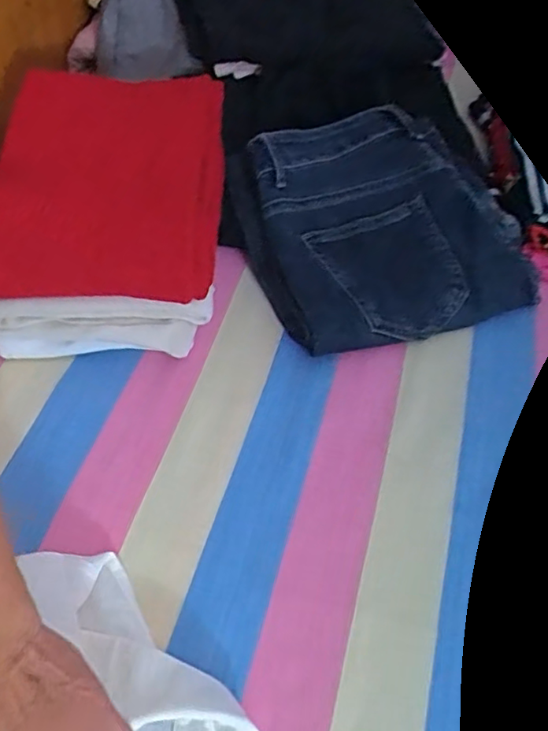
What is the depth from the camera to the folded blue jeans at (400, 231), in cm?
58.1
